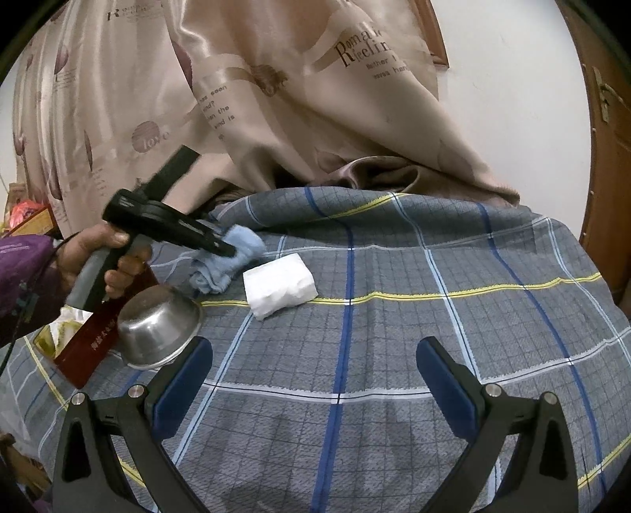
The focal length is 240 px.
What's the z-distance of the white folded tissue pack at (x=279, y=285) from the camera, in centimetres? Roughly is fine.
23
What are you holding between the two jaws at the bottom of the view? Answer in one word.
Nothing
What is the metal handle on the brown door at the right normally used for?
Opening and closing the door
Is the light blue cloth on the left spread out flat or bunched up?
The light blue cloth is bunched up.
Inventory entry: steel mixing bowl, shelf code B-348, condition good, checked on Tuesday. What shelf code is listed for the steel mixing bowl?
B-348
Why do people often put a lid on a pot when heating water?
A lid keeps heat in, so the water boils faster.
What depth does the camera see the grey plaid bedsheet at (x=394, y=336) at, in centimetres? Roughly is fine.
19
